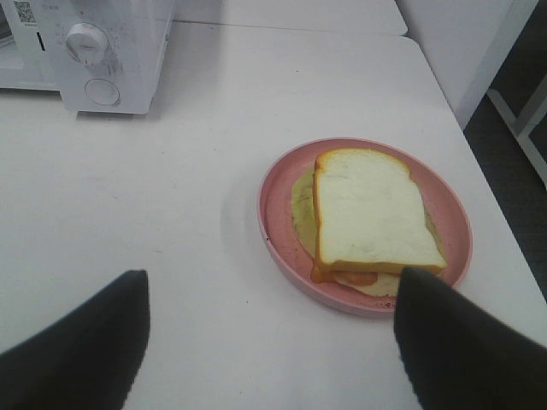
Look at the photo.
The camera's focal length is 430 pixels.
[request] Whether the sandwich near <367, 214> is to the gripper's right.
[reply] yes
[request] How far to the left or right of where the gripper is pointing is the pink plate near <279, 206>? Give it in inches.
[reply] 0.5 inches right, roughly.
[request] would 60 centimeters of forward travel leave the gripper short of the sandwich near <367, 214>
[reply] no
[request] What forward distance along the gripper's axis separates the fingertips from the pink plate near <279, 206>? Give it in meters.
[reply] I'd say 0.299 meters.
